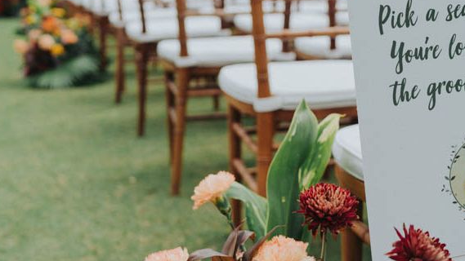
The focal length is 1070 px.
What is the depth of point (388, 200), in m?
1.789
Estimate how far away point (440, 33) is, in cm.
178.4
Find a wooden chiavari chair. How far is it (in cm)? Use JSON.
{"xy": [289, 78], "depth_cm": 276.7}
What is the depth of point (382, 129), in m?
1.781
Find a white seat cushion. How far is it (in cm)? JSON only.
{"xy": [293, 84], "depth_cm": 270.3}
